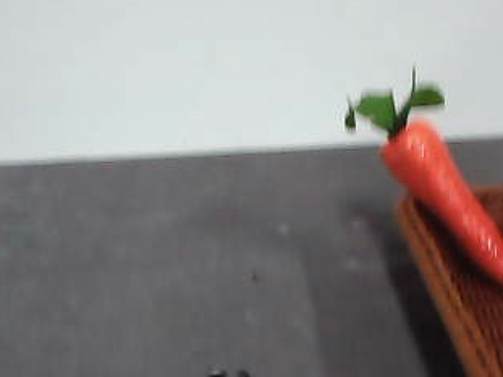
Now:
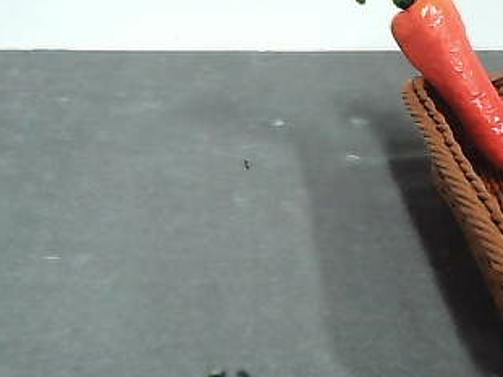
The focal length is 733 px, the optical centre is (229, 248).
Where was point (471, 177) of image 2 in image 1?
[458, 306]
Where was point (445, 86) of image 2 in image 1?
[433, 206]
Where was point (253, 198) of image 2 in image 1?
[262, 314]
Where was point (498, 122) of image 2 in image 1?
[485, 238]
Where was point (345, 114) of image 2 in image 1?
[345, 215]
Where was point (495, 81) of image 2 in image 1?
[480, 197]
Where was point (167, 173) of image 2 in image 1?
[182, 292]
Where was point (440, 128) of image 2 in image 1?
[429, 251]
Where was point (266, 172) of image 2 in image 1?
[273, 285]
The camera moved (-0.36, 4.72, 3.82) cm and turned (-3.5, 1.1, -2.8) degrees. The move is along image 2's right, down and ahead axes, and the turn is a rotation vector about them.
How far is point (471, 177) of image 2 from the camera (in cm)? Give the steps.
Same point in image 1: (458, 306)
Lens distortion: small
With the camera's turn undone = (458, 306) rotated by (3.5, -1.1, 2.8) degrees = (440, 272)
Parallax in y = 272 - 177 = 95 px
Pixels from centre = 272 - 248 = 24 px
Depth = (focal length * move down - pixels from centre * move ahead) / parallax = (733 * 4.72 - 24 * 3.82) / 95 = (3459.76 - 91.68) / 95 = 3368.08 / 95 = 35.5 cm
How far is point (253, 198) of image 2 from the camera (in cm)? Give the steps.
Same point in image 1: (262, 314)
Lens distortion: small
With the camera's turn undone = (262, 314) rotated by (3.5, -1.1, 2.8) degrees = (246, 270)
Parallax in y = 270 - 198 = 72 px
Pixels from centre = 270 - 248 = 22 px
Depth = (focal length * move down - pixels from centre * move ahead) / parallax = (733 * 4.72 - 22 * 3.82) / 72 = (3459.76 - 84.04) / 72 = 3375.72 / 72 = 46.9 cm
